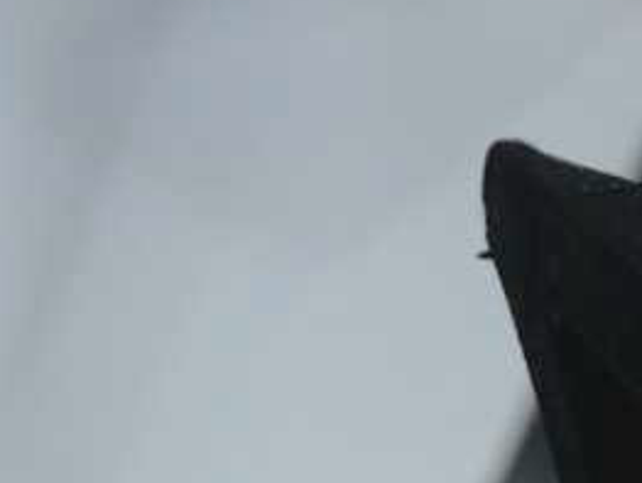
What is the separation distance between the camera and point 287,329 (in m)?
0.28

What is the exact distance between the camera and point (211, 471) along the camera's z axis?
0.28 meters

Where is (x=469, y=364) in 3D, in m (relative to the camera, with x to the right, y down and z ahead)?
(0.027, 0.022, 0.284)

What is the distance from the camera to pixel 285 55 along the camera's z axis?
10.70 inches

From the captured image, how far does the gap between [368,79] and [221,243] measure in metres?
0.04

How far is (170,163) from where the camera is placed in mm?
272

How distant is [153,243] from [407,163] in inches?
1.86

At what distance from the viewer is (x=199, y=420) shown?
0.28 meters

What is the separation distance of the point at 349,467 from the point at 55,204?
0.233ft

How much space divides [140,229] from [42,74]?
0.03 metres

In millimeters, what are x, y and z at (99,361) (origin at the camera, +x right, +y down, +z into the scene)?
(-39, 21, 278)

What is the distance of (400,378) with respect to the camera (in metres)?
0.28

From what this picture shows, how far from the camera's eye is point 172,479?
0.927 feet

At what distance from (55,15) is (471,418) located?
0.10 meters

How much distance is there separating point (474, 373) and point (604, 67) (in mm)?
60

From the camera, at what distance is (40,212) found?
271 millimetres

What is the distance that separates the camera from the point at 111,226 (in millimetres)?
273

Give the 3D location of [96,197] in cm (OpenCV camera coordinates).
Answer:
(-3.9, -0.8, 27.2)
